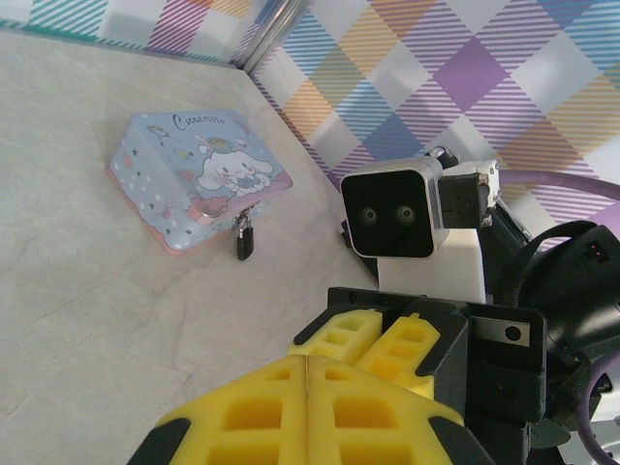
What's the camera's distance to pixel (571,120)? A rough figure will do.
About 24 in.
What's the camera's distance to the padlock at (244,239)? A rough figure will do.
About 17 in.
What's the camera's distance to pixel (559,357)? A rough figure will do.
About 8 in.
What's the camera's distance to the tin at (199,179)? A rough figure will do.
About 15 in.
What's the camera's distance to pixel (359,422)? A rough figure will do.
About 3 in.
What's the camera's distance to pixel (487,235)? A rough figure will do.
About 21 in.
